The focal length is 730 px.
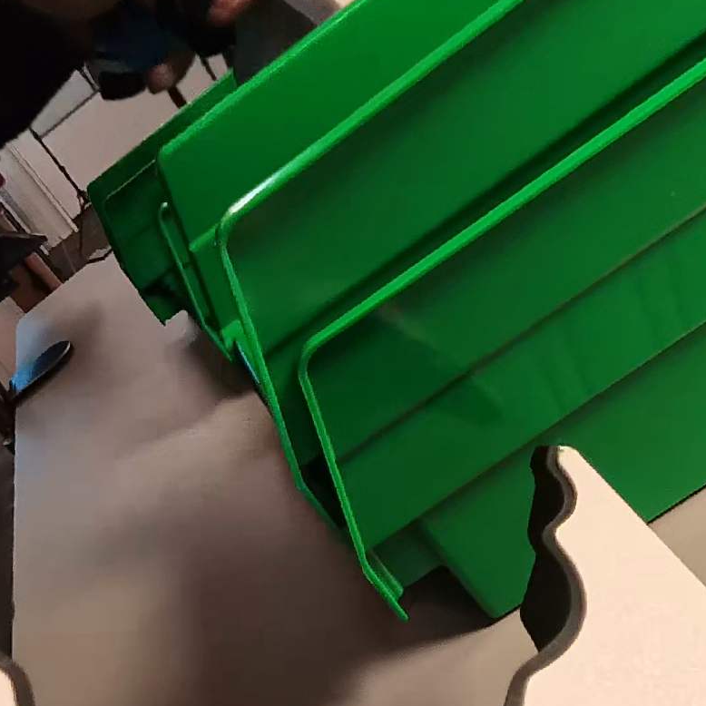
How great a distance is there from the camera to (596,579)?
0.096m

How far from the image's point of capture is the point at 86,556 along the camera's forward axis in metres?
0.330

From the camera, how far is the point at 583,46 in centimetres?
14.1

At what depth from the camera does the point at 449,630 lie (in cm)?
19.6

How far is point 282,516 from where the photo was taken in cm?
27.6

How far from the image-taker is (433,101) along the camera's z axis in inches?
5.31

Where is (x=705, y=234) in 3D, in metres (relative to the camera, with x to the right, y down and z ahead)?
(0.070, -0.021, 0.164)

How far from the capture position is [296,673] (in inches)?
8.19

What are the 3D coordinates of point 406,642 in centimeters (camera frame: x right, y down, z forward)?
(1.6, 8.3, 19.8)

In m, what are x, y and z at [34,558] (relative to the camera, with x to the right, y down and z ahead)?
(-0.167, 0.109, 0.355)

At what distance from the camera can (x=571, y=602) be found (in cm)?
9.2

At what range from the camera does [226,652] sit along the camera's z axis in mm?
231
